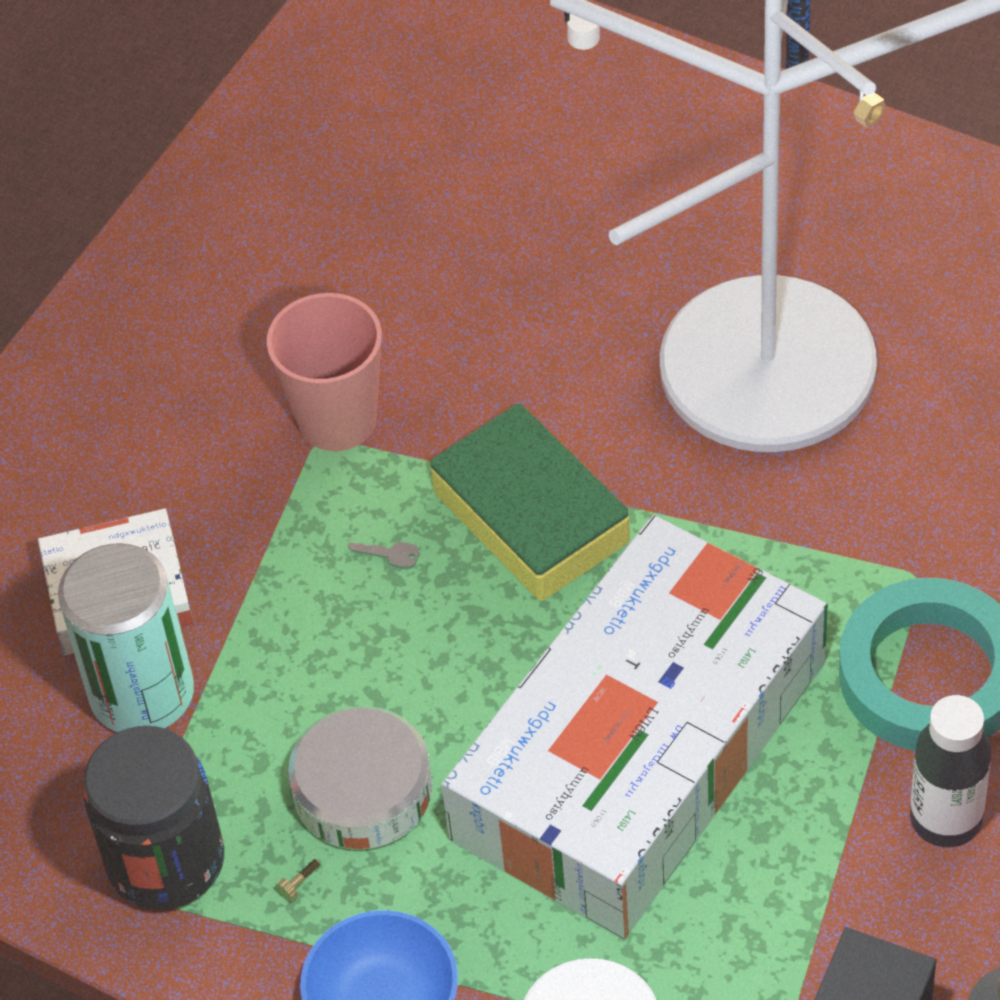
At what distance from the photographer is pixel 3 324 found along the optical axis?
9.804 ft

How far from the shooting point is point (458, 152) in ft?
7.349

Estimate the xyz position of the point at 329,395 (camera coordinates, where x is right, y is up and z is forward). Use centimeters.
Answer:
(-10.9, 6.7, 202.6)

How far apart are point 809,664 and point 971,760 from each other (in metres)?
0.152

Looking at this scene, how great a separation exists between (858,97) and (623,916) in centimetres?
69.1

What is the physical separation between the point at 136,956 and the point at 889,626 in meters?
0.505

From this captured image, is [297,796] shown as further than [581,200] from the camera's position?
No

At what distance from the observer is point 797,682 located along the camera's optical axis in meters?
1.935

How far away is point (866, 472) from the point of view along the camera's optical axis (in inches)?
80.92

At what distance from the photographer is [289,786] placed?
1940 millimetres

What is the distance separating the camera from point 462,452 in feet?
6.688

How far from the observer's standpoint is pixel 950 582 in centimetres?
197.1

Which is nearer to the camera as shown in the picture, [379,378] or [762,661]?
[762,661]

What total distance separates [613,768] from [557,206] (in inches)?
19.82

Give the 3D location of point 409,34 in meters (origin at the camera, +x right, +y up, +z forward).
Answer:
(-0.066, 0.340, 2.311)

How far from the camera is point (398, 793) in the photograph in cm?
189.2

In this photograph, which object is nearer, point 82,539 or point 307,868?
point 307,868
